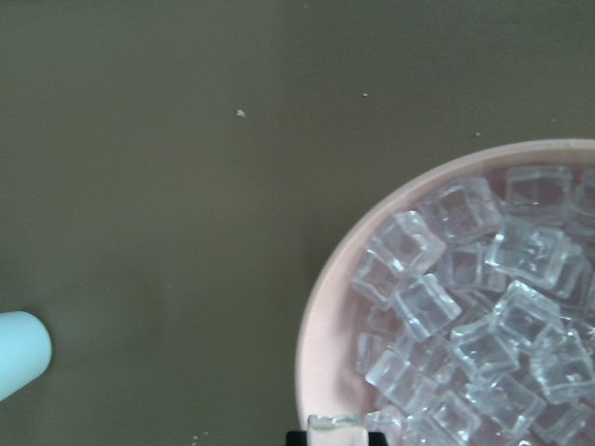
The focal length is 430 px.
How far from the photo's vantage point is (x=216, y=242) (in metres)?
0.304

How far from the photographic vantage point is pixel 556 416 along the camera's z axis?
19.8cm

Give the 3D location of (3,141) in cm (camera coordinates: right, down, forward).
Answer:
(-24.4, -6.6, 35.3)

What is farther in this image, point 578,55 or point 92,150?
point 92,150

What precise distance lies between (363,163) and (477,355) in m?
0.129

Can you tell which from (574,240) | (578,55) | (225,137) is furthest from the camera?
(225,137)

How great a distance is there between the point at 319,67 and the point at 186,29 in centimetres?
10.1

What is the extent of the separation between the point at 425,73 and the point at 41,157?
296 mm

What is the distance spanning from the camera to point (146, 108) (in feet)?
1.022

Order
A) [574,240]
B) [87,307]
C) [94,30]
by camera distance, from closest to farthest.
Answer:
[574,240]
[94,30]
[87,307]

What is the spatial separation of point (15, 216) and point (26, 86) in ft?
0.346

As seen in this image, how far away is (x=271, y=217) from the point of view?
290 millimetres

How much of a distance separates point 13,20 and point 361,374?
1.224 feet

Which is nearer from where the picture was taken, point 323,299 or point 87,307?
point 323,299

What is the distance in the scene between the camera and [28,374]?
33.2 cm

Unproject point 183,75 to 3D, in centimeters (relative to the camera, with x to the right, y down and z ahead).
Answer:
(-8.0, -10.2, 30.1)

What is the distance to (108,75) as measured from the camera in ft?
1.046

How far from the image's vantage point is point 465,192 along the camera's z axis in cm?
18.6

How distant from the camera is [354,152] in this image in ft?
0.887

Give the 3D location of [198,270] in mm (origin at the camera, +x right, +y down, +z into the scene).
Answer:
(-72, 35, 309)

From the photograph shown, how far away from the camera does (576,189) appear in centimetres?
17.4

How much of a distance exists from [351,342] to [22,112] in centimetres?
31.5

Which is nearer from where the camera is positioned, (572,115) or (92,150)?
(572,115)
